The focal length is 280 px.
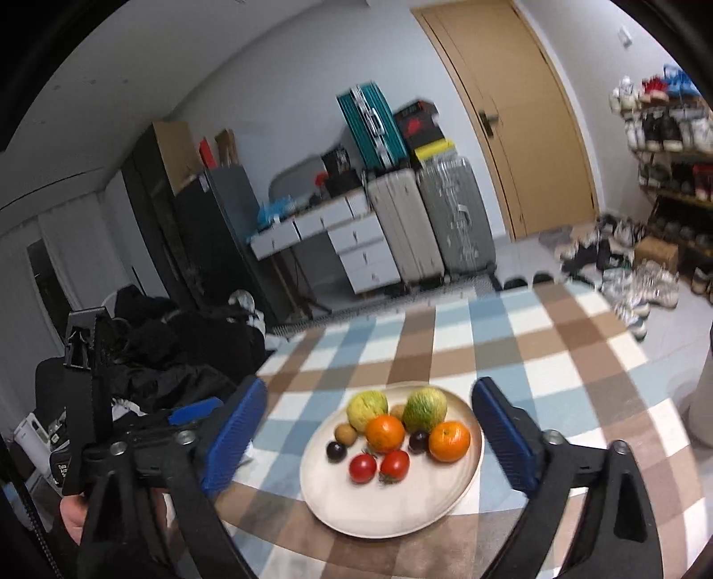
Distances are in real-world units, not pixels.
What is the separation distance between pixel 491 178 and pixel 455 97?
715mm

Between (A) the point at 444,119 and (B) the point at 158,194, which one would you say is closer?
(A) the point at 444,119

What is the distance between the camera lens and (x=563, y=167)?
1.585 m

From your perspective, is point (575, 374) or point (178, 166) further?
point (178, 166)

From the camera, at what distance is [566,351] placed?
28.6 centimetres

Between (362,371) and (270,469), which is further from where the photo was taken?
(362,371)

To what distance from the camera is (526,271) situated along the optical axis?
58.06 inches

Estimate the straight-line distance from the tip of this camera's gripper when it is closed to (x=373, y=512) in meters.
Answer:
0.175

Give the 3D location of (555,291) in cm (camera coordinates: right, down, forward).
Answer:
(33.3, -3.0, 40.8)

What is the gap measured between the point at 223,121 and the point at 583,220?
347.2cm

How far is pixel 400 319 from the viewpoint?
551mm

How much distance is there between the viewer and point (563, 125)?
1408 millimetres

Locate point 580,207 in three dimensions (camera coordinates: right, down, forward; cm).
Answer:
(179.5, -85.5, 169.0)

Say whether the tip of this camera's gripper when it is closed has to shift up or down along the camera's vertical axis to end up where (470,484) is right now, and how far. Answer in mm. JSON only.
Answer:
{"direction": "down", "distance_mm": 107}

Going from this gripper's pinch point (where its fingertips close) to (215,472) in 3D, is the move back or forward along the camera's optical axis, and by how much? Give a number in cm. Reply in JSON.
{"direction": "back", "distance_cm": 6.7}

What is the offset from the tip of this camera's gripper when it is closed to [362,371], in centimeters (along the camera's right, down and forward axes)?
(-1.3, 6.6, 31.2)

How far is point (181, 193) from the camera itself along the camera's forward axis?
70.61 inches

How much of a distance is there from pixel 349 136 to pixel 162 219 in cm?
196.3

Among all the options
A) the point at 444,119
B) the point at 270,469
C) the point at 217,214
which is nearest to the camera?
the point at 270,469

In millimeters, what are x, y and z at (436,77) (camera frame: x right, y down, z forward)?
(513, -1781, 1498)

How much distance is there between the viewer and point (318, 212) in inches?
68.11

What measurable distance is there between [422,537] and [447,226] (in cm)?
162.0

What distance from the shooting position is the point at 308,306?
237.5cm

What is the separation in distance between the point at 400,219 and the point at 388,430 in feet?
5.058

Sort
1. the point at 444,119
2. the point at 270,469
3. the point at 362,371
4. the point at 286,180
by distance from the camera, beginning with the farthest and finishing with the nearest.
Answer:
1. the point at 286,180
2. the point at 444,119
3. the point at 362,371
4. the point at 270,469

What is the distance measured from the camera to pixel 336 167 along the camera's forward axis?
1.608 meters

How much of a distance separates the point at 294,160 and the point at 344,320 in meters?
1.451
